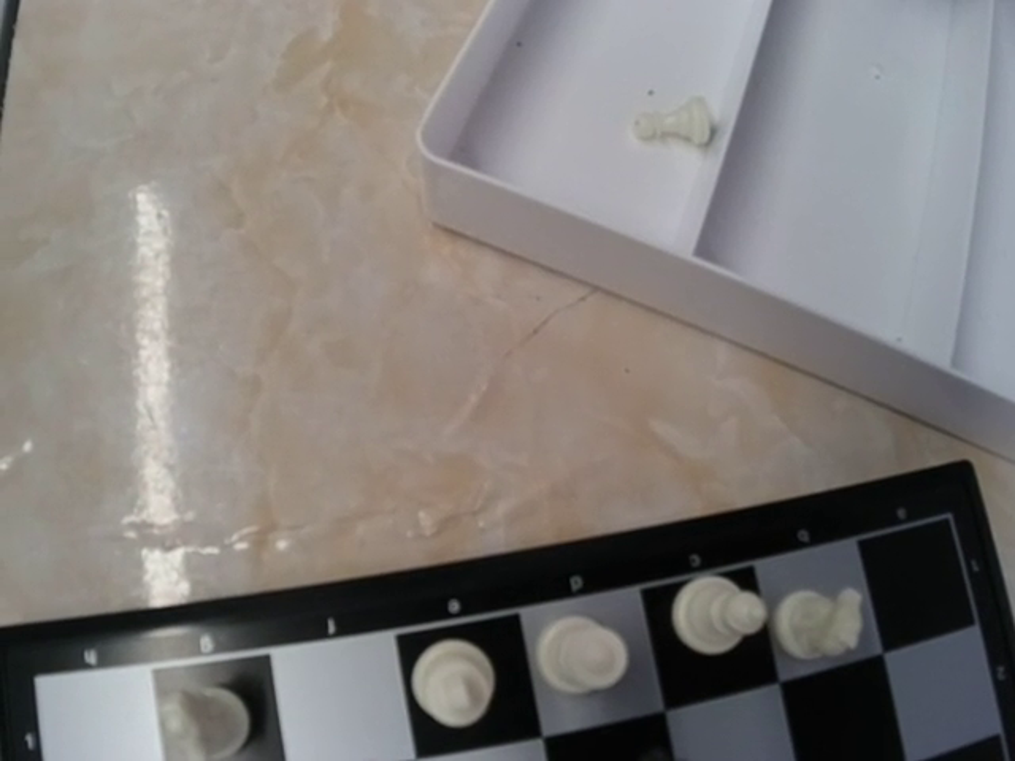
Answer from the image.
<question>Not the pixel distance, the real one: how far is the white tray seen at (836,237) from the white pawn seen at (717,614)?</question>
<answer>134mm</answer>
<question>To pick up the white pawn seen at (717,614), how wide is it across?</question>
<answer>20mm</answer>
<question>Which is the more distant of the white pawn seen at (717,614) and the white tray seen at (836,237)?</question>
<answer>the white tray</answer>
